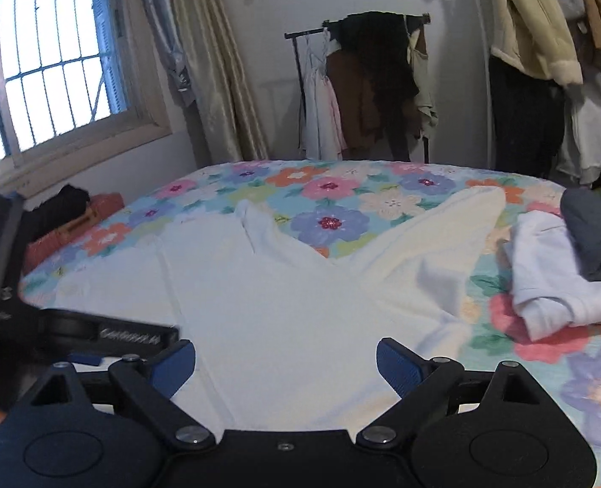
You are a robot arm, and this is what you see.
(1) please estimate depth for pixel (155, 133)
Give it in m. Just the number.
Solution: 1.48
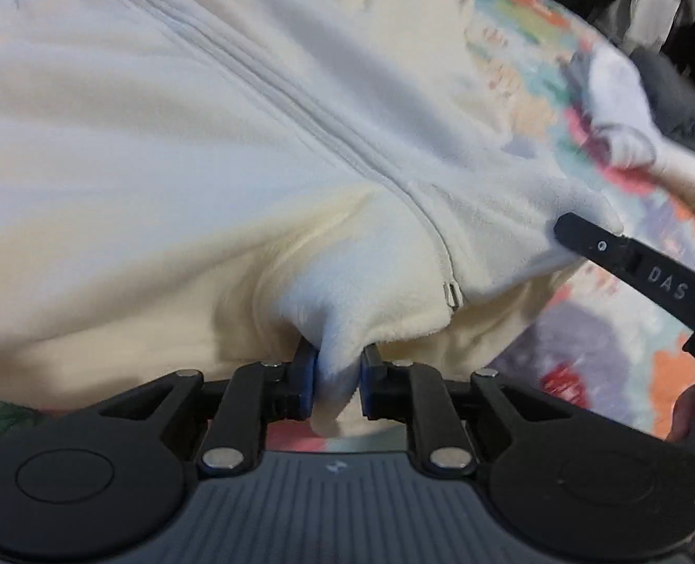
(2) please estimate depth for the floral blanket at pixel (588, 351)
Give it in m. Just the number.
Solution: 0.26
